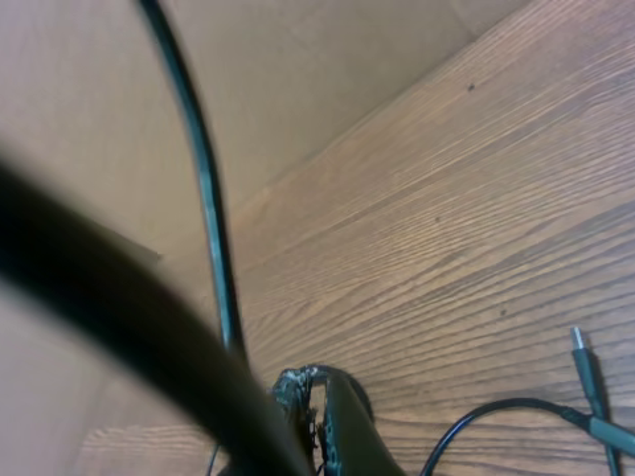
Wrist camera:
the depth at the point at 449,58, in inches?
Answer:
18.8
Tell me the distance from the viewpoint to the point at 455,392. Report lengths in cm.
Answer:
28.8
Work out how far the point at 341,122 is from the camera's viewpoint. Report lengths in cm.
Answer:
58.5
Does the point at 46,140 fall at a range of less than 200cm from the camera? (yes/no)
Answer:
yes
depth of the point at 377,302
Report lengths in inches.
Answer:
15.2
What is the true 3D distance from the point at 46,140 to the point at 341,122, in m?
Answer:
0.513
